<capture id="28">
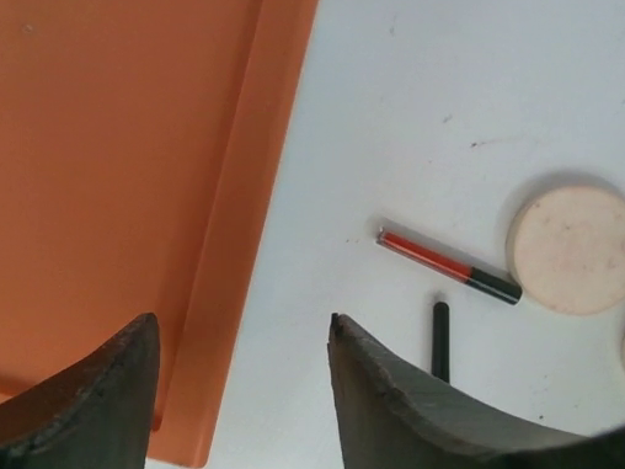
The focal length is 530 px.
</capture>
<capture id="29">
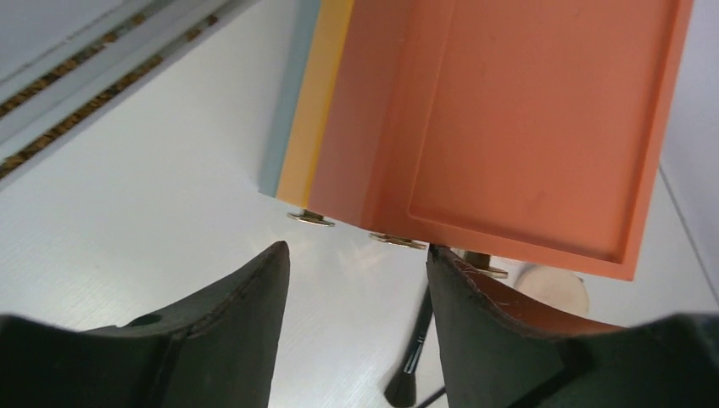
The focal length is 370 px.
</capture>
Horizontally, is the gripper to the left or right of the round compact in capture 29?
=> left
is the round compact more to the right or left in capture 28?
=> right
